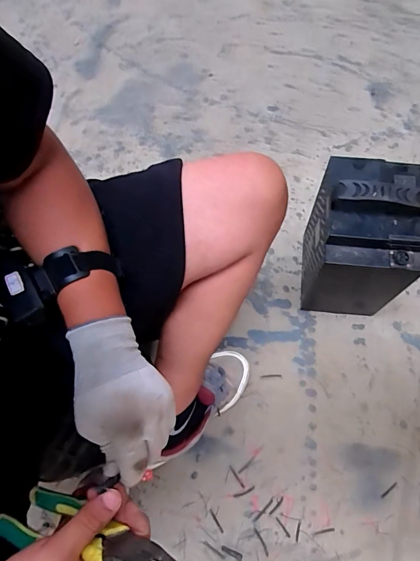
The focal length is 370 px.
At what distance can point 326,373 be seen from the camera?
72.5 centimetres

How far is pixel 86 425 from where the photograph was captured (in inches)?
13.19

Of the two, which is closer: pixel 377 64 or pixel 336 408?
pixel 336 408

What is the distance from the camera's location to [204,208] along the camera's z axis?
1.441 ft

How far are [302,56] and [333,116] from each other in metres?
0.22

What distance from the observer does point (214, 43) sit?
1032 millimetres

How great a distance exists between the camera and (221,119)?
957 mm

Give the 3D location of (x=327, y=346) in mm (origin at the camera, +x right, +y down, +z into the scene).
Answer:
(245, 137, 738)

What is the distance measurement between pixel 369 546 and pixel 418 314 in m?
0.45

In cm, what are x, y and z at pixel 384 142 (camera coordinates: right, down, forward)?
(44.4, -34.7, 91.1)

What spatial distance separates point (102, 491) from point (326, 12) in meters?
1.29

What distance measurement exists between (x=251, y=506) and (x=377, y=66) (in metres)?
1.13

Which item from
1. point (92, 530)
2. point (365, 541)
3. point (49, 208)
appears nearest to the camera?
point (92, 530)

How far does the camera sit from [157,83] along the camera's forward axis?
1001 millimetres

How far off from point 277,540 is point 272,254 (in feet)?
1.82

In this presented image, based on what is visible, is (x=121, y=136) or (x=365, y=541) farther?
(x=121, y=136)

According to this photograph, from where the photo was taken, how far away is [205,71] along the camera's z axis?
3.295ft

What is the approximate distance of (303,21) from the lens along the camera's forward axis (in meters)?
1.07

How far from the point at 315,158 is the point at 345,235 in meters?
0.44

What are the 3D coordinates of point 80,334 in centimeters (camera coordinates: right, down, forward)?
(-12.2, 5.2, 35.7)

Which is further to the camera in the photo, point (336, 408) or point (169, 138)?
point (169, 138)

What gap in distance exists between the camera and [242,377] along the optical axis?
68.5 cm

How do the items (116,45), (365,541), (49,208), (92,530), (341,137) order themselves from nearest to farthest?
(92,530), (49,208), (365,541), (341,137), (116,45)
